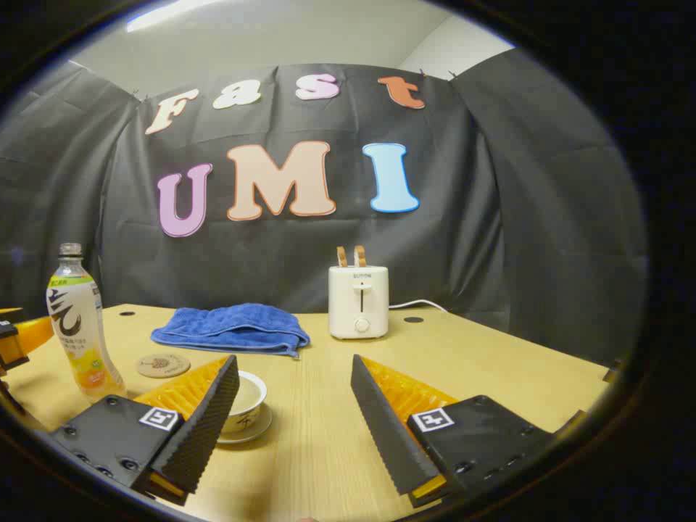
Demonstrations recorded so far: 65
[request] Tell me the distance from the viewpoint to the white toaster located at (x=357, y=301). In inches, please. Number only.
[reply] 19.1
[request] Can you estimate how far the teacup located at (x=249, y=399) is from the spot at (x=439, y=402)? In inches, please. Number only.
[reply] 7.3
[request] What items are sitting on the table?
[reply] A bottle, a towel, a coaster, a cup on a saucer and a toaster
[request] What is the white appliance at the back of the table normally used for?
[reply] It is a toaster, used for browning slices of bread.
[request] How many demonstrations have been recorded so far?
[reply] 65 demonstrations
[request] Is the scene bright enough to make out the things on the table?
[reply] Yes, the table is well lit and the things on it are easy to make out.
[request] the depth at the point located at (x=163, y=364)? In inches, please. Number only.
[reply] 10.3
